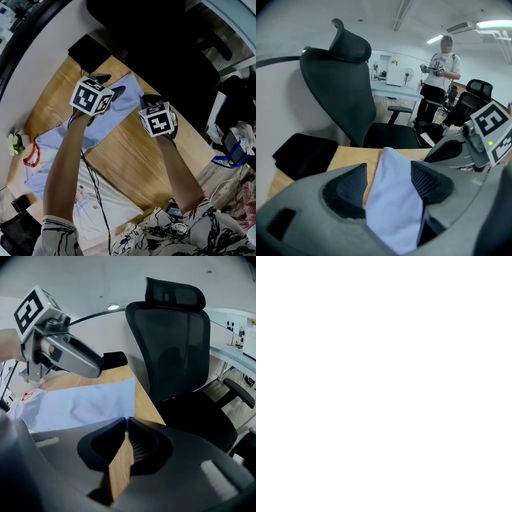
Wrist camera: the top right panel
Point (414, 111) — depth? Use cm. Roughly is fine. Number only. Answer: 93
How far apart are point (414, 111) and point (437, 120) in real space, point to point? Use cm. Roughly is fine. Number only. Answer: 203
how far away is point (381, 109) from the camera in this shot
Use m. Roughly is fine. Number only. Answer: 2.09
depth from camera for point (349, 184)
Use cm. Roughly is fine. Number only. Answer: 6
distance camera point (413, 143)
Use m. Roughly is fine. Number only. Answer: 0.67
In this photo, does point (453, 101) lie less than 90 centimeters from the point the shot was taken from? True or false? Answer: false
